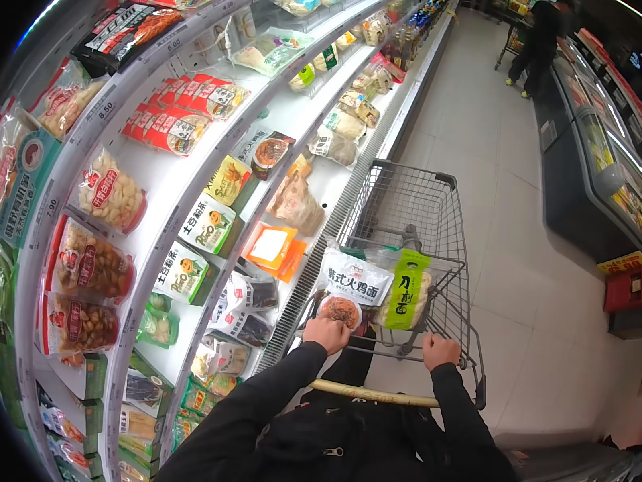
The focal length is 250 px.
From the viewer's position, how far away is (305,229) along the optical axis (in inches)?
41.22

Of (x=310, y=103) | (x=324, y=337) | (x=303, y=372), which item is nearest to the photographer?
(x=303, y=372)

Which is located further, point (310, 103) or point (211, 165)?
point (310, 103)

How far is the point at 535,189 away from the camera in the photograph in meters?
1.488

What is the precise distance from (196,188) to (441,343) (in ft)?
2.142

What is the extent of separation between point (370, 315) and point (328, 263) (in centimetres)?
18.6

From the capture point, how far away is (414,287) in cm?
63.7

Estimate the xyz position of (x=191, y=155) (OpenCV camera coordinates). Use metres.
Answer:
(-0.291, -0.186, 0.471)

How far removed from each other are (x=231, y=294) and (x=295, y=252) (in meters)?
0.289

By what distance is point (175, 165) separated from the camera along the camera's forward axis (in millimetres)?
471

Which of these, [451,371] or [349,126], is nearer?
[451,371]

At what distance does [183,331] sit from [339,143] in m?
1.024

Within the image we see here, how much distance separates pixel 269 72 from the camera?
1.748 ft

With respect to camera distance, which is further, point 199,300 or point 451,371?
point 199,300

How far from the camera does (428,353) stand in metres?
0.506

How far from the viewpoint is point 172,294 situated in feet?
2.021

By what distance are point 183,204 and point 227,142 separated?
0.547 ft

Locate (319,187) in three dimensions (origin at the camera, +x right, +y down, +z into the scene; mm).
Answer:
(-11, -263, 1189)

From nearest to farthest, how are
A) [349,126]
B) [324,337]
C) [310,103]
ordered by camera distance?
[324,337] < [310,103] < [349,126]

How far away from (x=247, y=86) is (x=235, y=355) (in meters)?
0.927

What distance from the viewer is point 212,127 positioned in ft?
1.614

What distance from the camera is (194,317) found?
2.170 ft

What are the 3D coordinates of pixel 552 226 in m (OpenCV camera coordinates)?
(2.786, -0.184, 1.997)
